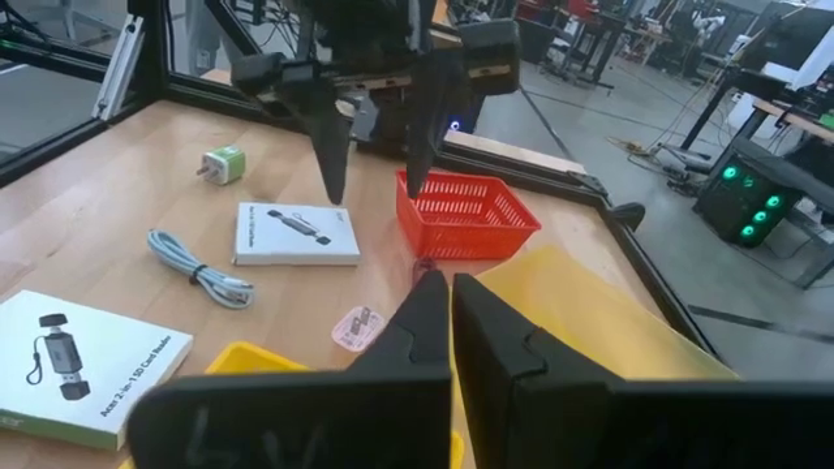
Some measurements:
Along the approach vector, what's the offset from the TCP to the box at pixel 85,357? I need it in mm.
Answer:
122 millimetres
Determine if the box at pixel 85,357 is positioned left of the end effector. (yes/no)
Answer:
yes
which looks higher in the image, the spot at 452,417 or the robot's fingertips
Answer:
the robot's fingertips
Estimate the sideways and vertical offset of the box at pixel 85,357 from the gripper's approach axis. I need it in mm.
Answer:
216 millimetres left; 109 millimetres down
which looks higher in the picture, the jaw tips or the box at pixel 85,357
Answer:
the jaw tips
